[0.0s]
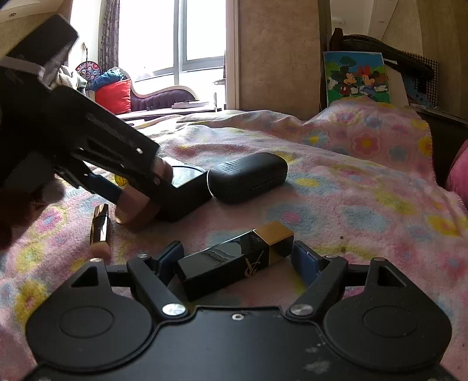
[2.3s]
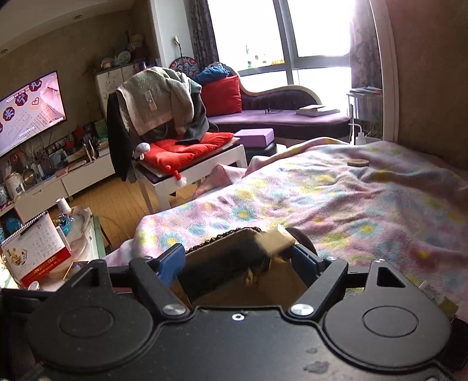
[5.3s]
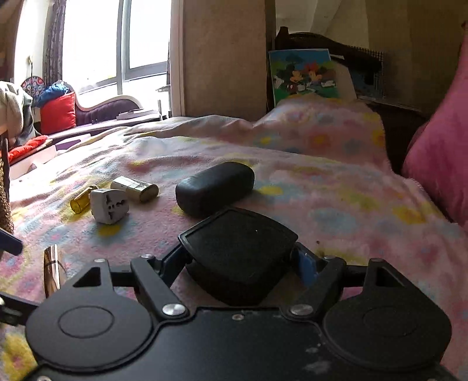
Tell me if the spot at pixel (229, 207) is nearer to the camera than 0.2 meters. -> yep
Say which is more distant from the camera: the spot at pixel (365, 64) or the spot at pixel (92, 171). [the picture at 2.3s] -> spot at pixel (92, 171)
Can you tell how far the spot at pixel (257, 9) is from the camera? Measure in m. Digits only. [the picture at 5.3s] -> 0.605
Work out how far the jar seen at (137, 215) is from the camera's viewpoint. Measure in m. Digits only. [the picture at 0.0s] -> 0.164
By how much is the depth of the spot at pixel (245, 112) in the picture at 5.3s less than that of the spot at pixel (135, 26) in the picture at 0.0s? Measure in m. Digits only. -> 0.918
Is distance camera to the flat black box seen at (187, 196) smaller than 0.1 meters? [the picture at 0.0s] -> nope
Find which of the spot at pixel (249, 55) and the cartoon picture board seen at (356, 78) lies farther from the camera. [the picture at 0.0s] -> spot at pixel (249, 55)
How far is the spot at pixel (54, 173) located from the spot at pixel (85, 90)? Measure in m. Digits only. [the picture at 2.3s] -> 1.051
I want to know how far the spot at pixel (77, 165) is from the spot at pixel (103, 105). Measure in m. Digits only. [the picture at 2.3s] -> 0.721
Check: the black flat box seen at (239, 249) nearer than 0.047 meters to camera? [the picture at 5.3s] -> nope
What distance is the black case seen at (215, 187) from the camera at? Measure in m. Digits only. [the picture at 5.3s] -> 0.201
